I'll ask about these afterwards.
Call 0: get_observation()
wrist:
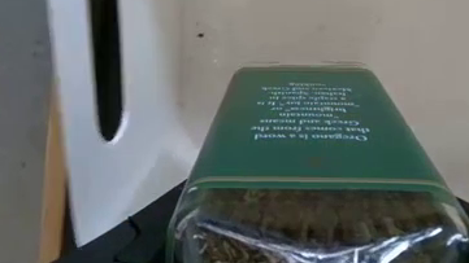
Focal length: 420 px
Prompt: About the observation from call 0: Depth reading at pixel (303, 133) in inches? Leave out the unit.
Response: 3.5

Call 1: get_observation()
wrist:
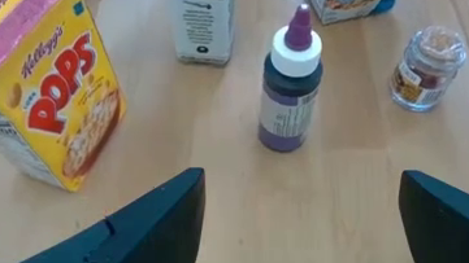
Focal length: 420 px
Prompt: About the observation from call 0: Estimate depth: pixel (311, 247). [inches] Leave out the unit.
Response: 2.4

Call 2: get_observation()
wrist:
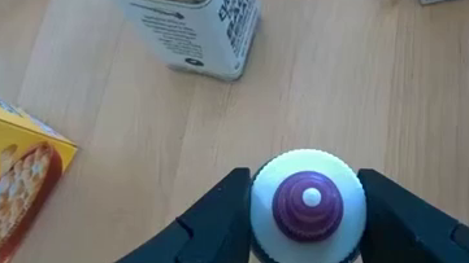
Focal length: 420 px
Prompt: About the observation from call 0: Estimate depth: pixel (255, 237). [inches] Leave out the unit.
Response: 2.4

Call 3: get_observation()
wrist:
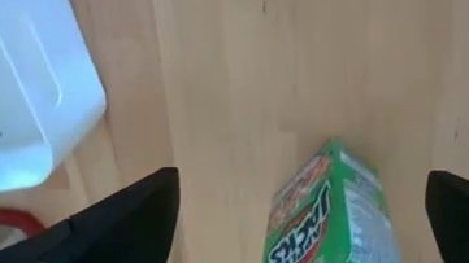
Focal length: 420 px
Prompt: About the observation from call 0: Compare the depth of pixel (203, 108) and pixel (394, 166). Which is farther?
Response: pixel (203, 108)

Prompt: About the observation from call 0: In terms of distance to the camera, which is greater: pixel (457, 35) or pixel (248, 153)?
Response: pixel (457, 35)

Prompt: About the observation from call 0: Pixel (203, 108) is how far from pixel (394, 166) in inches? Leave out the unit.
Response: 4.3

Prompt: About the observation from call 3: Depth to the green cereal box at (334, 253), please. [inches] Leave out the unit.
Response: 7.8

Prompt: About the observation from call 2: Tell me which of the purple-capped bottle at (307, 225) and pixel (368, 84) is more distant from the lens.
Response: pixel (368, 84)

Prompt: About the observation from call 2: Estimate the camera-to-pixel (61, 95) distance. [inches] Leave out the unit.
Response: 8.8

